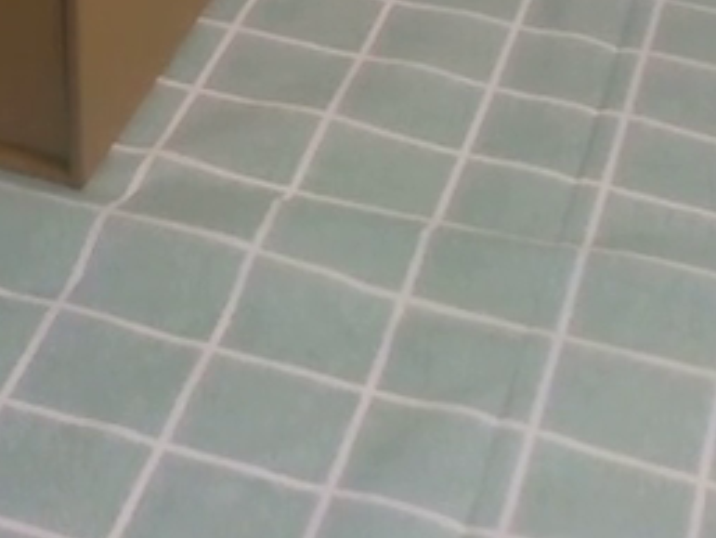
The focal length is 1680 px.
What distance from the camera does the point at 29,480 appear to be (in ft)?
1.488

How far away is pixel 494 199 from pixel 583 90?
7.6 cm

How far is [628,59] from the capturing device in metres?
0.632

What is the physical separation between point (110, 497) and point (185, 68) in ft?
0.670

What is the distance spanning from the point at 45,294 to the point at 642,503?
187 mm

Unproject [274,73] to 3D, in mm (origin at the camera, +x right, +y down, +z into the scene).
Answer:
(-30, -71, 606)

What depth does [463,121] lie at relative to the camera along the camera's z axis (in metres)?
0.594

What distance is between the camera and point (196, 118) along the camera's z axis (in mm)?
582

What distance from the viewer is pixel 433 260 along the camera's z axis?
0.537 m

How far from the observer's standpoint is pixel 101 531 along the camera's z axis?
0.442m

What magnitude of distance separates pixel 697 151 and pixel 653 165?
2.0 centimetres

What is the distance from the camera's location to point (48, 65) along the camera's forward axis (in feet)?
1.676

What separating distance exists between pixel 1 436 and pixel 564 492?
0.157 m

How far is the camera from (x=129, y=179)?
0.553 meters

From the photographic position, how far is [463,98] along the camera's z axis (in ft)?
1.984

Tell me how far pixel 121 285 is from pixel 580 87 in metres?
0.198

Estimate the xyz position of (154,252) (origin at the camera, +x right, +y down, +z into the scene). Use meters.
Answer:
(-0.064, -0.005, 0.528)

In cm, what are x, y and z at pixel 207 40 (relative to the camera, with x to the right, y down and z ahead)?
(-5.6, -8.5, 62.0)
